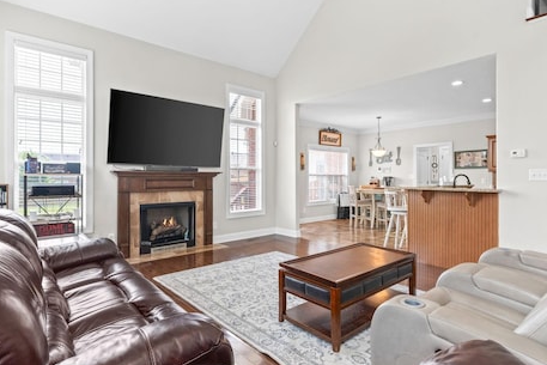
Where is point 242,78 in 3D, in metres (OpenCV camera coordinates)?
(-0.57, -1.94, 5.88)

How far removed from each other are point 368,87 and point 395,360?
417 cm

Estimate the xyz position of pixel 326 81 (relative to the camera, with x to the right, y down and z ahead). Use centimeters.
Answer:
(90, -171, 535)

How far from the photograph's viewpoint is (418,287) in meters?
3.37

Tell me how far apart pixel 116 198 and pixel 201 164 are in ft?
4.36

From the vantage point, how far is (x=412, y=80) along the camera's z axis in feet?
14.9

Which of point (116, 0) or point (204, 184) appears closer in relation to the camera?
point (116, 0)

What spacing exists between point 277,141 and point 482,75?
355 cm

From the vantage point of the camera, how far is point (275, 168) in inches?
252

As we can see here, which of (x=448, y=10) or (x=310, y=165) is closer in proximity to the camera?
(x=448, y=10)

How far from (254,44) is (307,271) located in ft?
14.4

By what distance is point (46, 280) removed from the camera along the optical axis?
1951 mm

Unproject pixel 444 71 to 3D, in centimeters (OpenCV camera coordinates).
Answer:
(225, -147, 411)

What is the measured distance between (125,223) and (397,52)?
4.50 meters

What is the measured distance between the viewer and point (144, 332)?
1153mm

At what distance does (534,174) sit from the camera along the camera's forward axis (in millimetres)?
3354

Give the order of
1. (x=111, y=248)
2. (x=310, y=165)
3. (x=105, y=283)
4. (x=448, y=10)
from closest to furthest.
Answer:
(x=105, y=283) → (x=111, y=248) → (x=448, y=10) → (x=310, y=165)

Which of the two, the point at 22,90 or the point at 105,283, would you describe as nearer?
the point at 105,283

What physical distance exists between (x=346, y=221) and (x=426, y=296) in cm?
672

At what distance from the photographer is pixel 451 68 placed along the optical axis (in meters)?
4.02

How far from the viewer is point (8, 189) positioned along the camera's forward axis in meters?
3.75

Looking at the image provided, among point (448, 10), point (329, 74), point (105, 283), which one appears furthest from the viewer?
point (329, 74)

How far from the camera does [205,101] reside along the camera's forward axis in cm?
544
